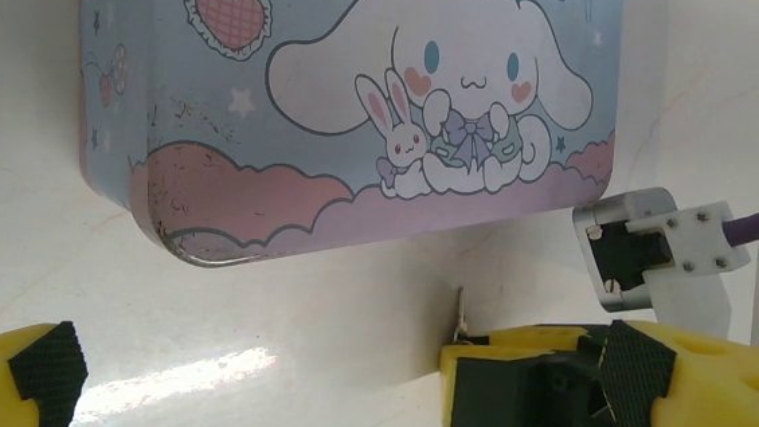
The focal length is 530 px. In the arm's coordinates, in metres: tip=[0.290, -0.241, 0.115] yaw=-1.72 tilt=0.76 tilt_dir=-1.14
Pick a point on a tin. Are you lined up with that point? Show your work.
Tin: at (356, 32)
Where the gripper would land if it went straight down: (149, 247)
Gap right in the picture ≈ 0.024 m
Gap up in the picture ≈ 0.060 m
Picture right, in the arm's axes = (cos(yaw), sin(yaw)) = (cos(-1.72), sin(-1.72)) = (-0.149, -0.989)
Picture up, in the arm's axes = (-sin(yaw), cos(yaw)) = (0.989, -0.149)
Move = gap right * picture right + gap up * picture up = 0.024 * (-0.149, -0.989) + 0.060 * (0.989, -0.149) = (0.056, -0.033) m
Target = tip + move = (0.290, -0.241) + (0.056, -0.033) = (0.346, -0.274) m
Distance to move = sqrt(0.056^2 + (-0.033)^2) = 0.065 m
Lined up (within 0.02 m)? 0.065 >= 0.02, so no
